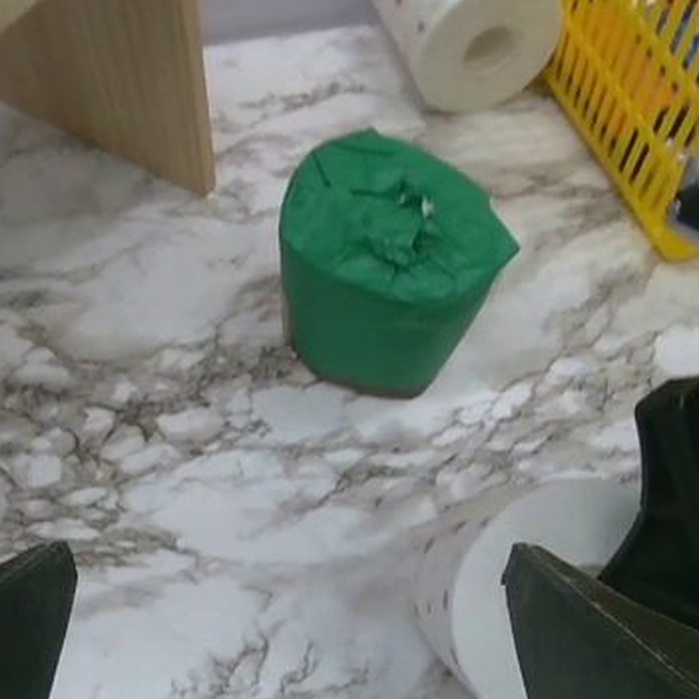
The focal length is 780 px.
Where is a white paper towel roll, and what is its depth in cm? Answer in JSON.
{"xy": [476, 40], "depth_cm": 55.3}
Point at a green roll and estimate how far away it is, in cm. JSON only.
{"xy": [397, 247], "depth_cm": 38.3}
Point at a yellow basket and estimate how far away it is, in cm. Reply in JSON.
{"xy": [654, 58], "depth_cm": 47.8}
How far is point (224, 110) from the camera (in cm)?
59.6
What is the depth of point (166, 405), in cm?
48.2
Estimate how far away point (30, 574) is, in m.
0.13
